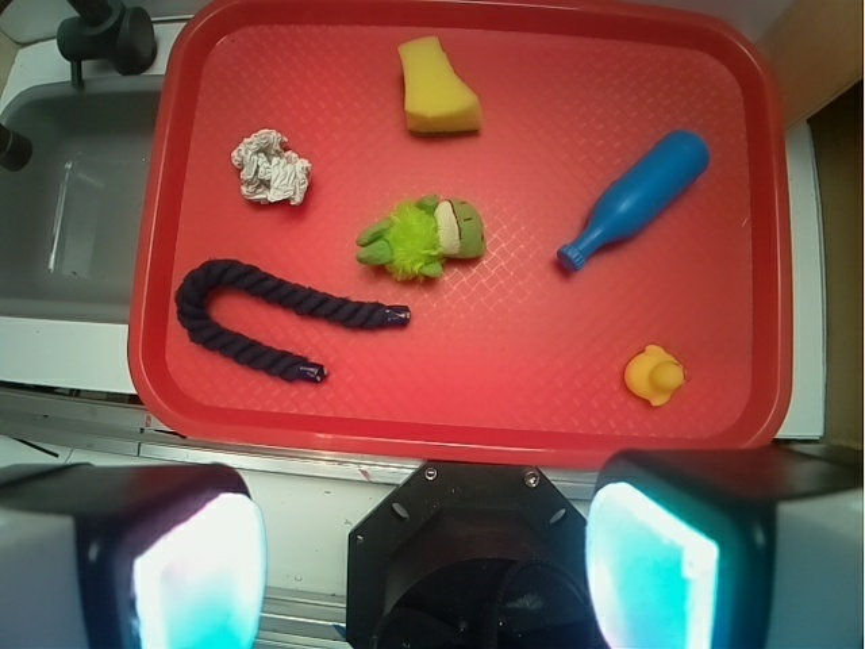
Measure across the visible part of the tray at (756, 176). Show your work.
Actual size ≈ 41.9 cm
Opposite edges: (141, 235), (788, 235)
Apparent size = 788 - 141 = 647 px
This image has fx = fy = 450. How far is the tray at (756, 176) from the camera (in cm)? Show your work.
Depth = focal length * actual size / apparent size = 450 * 41.9 / 647 = 29.1 cm
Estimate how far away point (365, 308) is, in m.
0.275
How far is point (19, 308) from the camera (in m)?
0.302
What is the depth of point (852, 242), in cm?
26.2
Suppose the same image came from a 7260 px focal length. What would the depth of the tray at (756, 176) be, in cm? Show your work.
Depth = focal length * actual size / apparent size = 7260 * 41.9 / 647 = 470.2 cm
